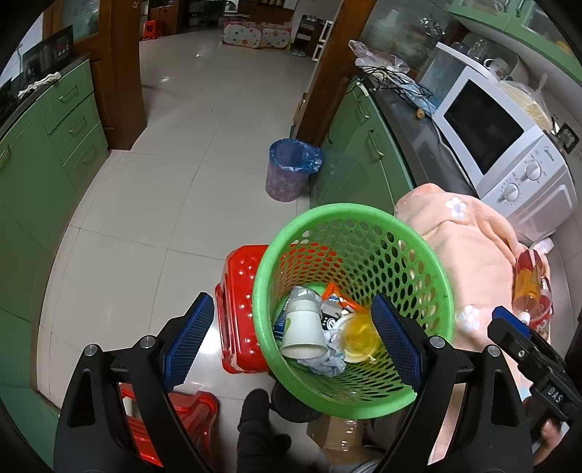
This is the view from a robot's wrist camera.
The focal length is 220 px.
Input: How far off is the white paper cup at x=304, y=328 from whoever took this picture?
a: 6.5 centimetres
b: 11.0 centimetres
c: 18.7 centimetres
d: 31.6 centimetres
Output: d
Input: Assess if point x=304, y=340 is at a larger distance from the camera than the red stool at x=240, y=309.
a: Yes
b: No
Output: b
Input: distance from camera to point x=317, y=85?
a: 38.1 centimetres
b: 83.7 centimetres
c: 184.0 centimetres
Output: b
